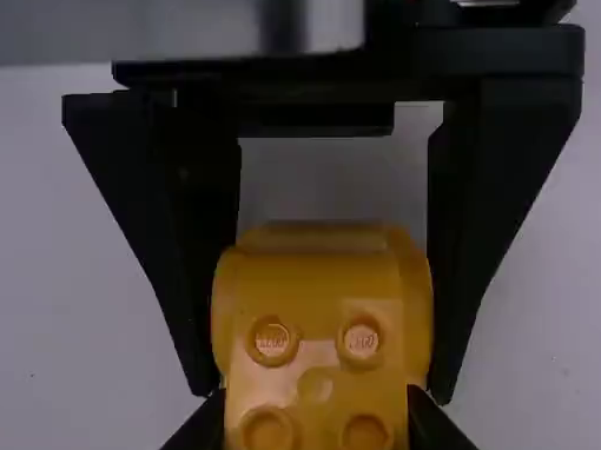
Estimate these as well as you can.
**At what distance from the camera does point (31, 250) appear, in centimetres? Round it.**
~17 centimetres

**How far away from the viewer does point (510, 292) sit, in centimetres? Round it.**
~14 centimetres

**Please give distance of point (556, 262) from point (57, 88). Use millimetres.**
~218 millimetres

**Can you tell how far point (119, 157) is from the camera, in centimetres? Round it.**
~9 centimetres

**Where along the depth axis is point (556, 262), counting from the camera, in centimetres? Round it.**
~15 centimetres

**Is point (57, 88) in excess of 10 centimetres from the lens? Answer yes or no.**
yes

